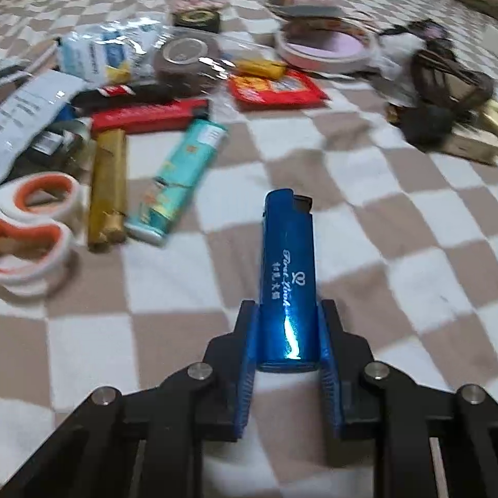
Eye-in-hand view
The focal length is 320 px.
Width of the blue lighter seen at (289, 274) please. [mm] approx. 22 mm
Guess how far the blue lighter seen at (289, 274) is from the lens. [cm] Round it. approx. 12 cm
